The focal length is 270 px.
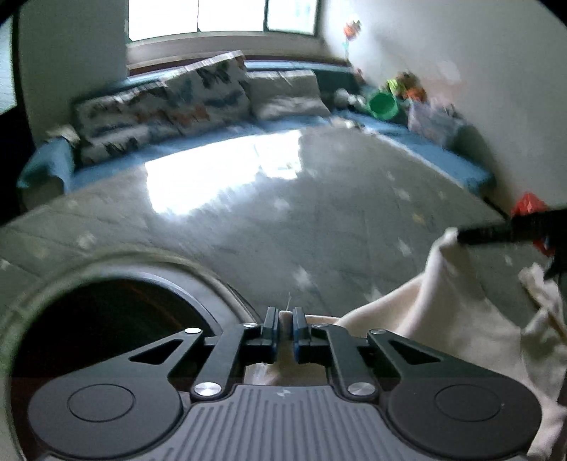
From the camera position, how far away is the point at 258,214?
0.305 meters

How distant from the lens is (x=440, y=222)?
32.2 centimetres

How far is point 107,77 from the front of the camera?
113.5 cm

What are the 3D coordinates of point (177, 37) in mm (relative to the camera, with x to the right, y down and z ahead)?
(-928, -1836, 1585)

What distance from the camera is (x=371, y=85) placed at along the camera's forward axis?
202.1cm

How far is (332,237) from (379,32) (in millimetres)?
2496

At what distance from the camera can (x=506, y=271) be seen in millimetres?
258

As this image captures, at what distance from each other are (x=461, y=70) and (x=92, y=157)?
2.447 metres

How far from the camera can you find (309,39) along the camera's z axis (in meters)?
2.167

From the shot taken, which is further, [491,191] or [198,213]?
[491,191]

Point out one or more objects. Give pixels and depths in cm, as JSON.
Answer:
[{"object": "cream garment", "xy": [442, 319], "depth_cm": 19.0}, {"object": "blue-covered bench", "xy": [425, 141], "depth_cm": 153.4}, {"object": "green bucket", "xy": [383, 105], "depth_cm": 175.0}, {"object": "grey quilted star-print mat", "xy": [283, 220], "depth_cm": 29.9}]

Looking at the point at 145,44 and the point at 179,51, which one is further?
the point at 179,51

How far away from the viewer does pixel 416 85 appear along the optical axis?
164.8 cm

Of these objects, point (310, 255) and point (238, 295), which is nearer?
point (238, 295)

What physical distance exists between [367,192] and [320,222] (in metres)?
0.110

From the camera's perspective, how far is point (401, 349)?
0.086m

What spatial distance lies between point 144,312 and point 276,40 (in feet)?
9.264

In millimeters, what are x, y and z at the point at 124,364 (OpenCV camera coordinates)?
(-49, 35, 64)
